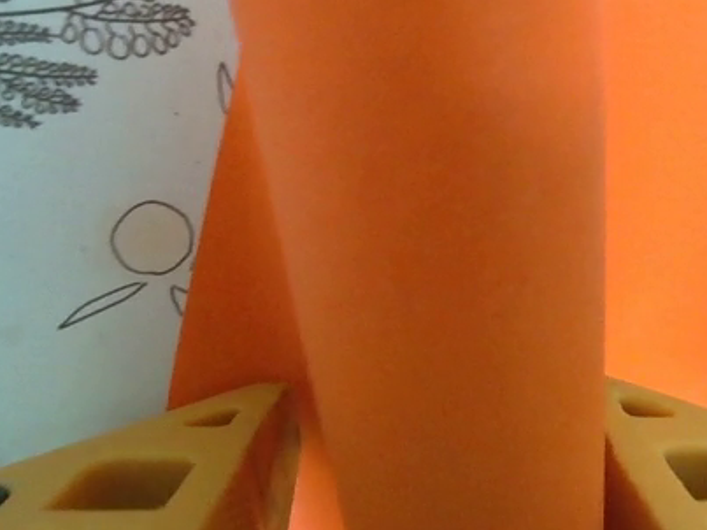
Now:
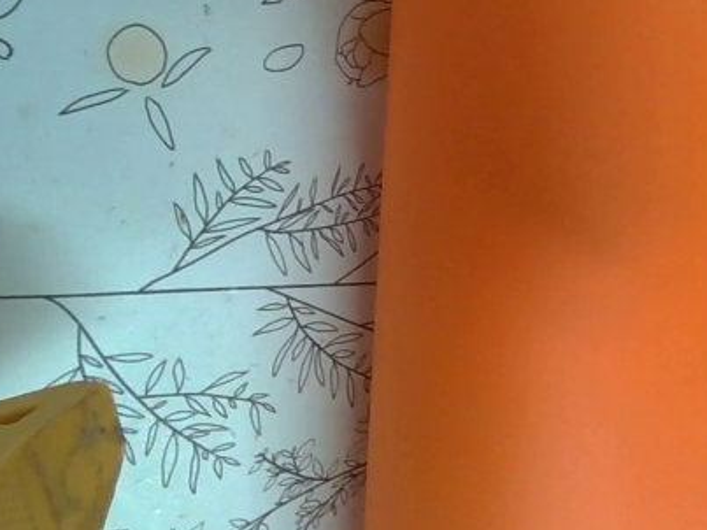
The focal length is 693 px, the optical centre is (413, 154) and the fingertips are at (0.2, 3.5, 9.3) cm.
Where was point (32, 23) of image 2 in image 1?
[7, 227]
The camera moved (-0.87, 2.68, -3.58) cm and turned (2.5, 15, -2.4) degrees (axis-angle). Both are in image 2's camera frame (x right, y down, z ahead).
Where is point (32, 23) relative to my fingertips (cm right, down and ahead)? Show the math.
Match in image 1: (7, 227)
Lens distortion: small
Without the rotation = (7, 227) rotated by (-2.5, -15, 2.4) degrees = (-297, 253)
Disparity in x = -297 − 32 = -329 px
Pixels from centre = -297 − 413 = -710 px
Depth = (focal length × move right − pixels from centre × move ahead) / disparity = (693 × (-0.87) − (-710) × (-3.58)) / (-329) = (-602.91 − 2541.8) / (-329) = -3144.71 / (-329) = 9.6 cm
Right of the camera = (x − centre x) × depth / focal length = (32 − 413) × 9.6 / 693 = -5.3 cm
Down from the camera = (y − centre y) × depth / focal length = (23 − 154) × 9.6 / 693 = -1.8 cm
From the fingertips = (right, down, depth) − fingertips = (-5.3, -1.8, 9.6) − (0.2, 3.5, 9.3) = (-5.5, -5.3, 0.3) cm
Between the fingers? no
